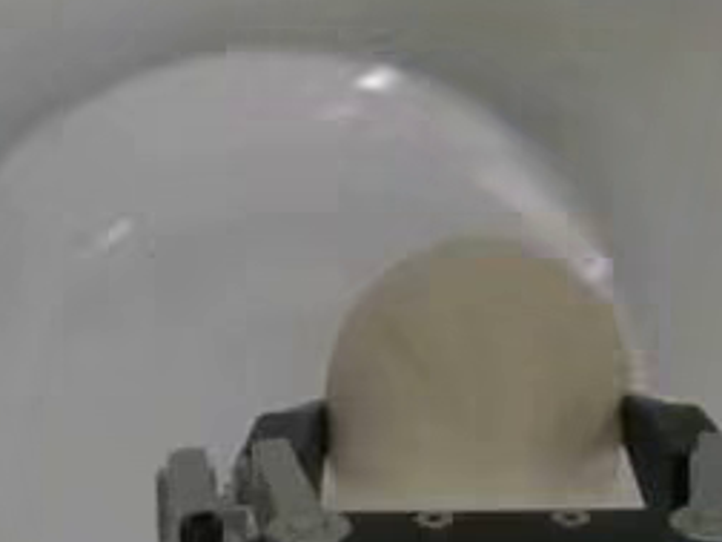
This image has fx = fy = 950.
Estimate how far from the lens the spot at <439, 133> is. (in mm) about 400 millimetres
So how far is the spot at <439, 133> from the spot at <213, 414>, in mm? about 151 millimetres
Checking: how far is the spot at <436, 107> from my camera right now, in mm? about 396 millimetres
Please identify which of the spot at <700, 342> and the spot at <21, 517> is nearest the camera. the spot at <21, 517>
